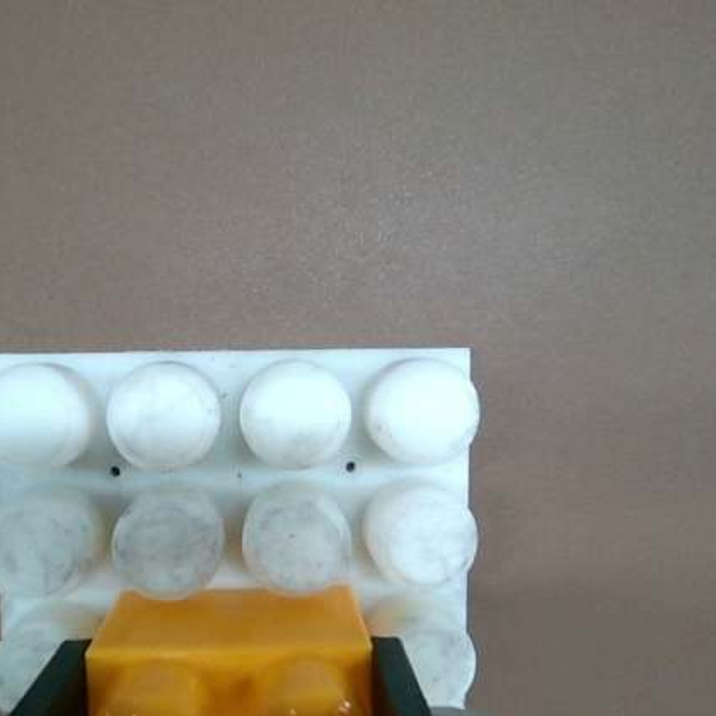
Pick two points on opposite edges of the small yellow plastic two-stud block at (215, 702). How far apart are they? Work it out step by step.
True span ≈ 6.0 cm
Endpoints: (89, 702), (372, 702)
Apparent span = 372 − 89 = 283 px
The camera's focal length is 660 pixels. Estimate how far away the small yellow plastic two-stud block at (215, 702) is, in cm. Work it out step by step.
Depth = focal length × true span / apparent span = 660 × 6.0 / 283 = 14.0 cm
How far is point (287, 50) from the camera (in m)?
0.172
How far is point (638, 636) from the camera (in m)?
0.190
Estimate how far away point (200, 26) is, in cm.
17.1
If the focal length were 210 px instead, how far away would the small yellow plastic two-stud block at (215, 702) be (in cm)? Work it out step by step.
Depth = focal length × true span / apparent span = 210 × 6.0 / 283 = 4.5 cm
